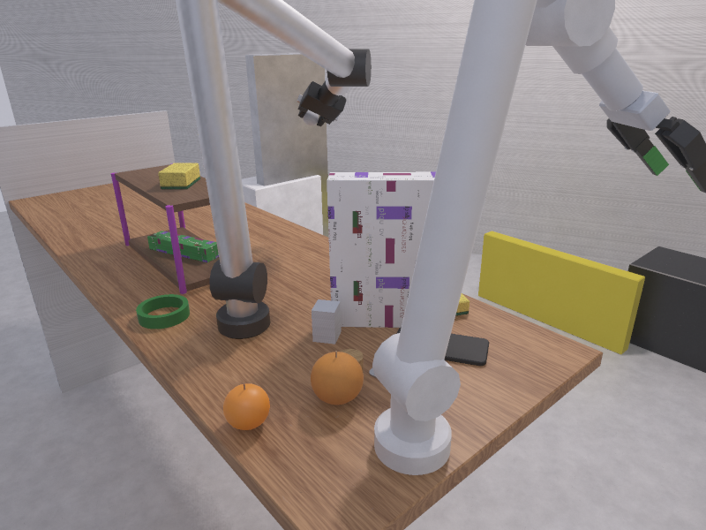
The picture puts the sponge at (x=179, y=176) at a depth of 44 in.
The picture puts the box at (x=375, y=242) at a depth of 35 in.
The picture puts the surface at (x=194, y=174) at a depth of 46 in.
The picture puts the surface at (x=614, y=450) at a depth of 69 in.
The picture puts the surface at (x=218, y=105) at a depth of 30 in.
The picture puts the surface at (x=423, y=178) at a depth of 33 in.
The depth of the surface at (x=409, y=388) is 22 in.
